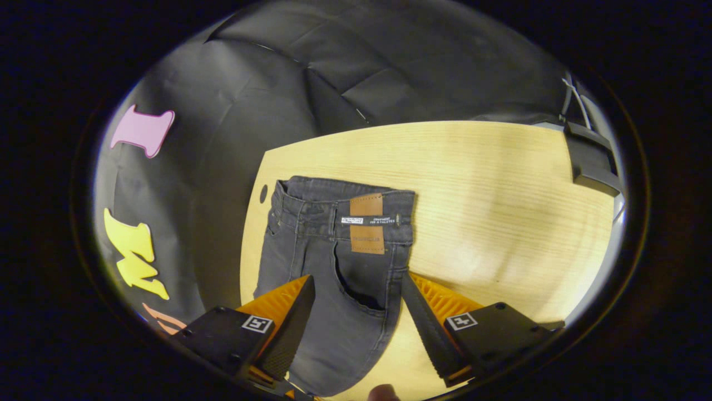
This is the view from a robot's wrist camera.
At what distance from the camera does the spot at pixel (463, 190) appear, in millimeters? Leave out the unit.
131

The spot at pixel (435, 214) is how far from the camera, in millimeters? Leave out the unit.
144

between the spot at pixel (475, 290) and the spot at pixel (437, 151) which is further from camera
spot at pixel (437, 151)

Next: the spot at pixel (278, 93) or the spot at pixel (419, 206), which is closer to the camera?
spot at pixel (419, 206)

So how far away from us is the spot at pixel (396, 280) in this picture, in millimeters? Leave out the unit.
157

how far is the spot at pixel (437, 151) from the spot at pixel (419, 206) in real life
I need it in millimeters. Leave out the unit.
63

